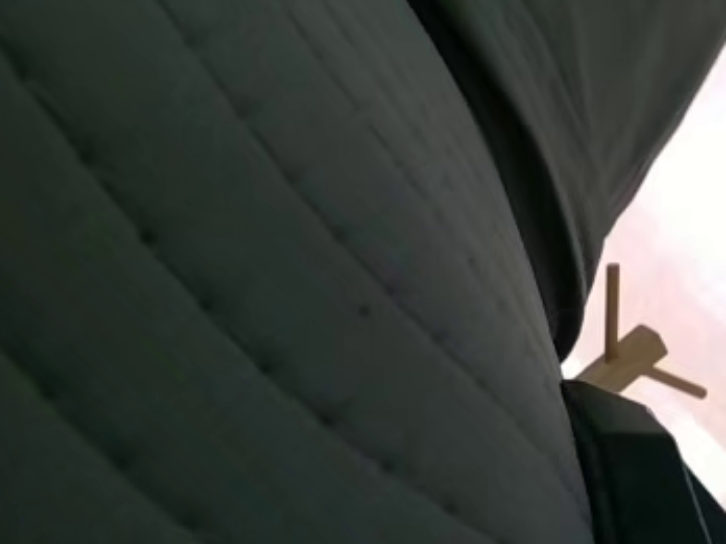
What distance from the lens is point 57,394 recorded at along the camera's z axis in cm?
6.2

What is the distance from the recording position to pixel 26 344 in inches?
2.43

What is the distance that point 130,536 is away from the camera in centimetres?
6.1

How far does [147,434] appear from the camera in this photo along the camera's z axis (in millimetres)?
65

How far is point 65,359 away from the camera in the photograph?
6.3 cm

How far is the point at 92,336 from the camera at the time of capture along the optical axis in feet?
0.212
